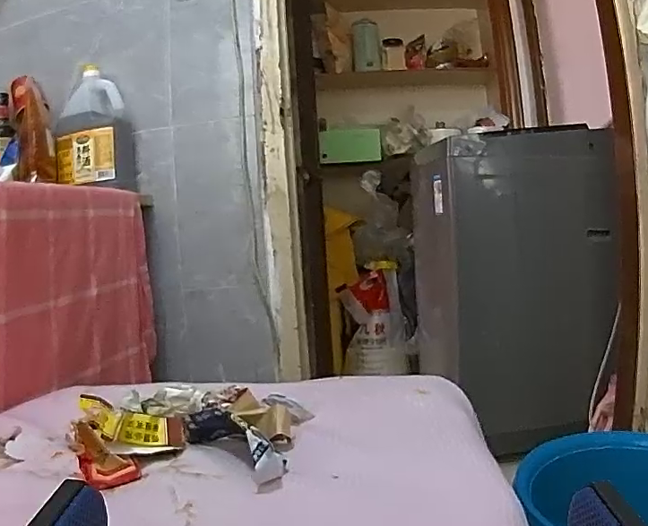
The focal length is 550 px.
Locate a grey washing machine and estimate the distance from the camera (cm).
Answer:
(517, 272), 128.7 cm

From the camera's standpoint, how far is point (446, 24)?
2.188m

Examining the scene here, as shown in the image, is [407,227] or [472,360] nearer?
[472,360]

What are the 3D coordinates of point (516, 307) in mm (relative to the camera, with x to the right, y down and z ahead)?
(472, 103, 1293)

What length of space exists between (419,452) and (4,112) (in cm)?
97.9

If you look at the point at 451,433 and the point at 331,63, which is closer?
the point at 451,433

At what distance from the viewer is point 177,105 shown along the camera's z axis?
0.937 metres

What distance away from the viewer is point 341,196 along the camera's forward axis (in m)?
1.987

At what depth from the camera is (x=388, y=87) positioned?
2.204 metres

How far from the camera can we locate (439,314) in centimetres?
146.9

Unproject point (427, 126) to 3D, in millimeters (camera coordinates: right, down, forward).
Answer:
(410, -554, 2153)

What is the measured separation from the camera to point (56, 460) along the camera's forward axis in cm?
35.7

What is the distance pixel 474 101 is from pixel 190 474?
2.172 m

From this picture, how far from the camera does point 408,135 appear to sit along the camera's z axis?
81.90 inches

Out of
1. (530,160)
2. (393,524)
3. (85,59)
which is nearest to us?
(393,524)

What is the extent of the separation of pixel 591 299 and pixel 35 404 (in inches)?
49.51

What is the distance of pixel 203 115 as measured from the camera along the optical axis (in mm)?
938

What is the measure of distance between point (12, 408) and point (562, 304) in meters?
1.219
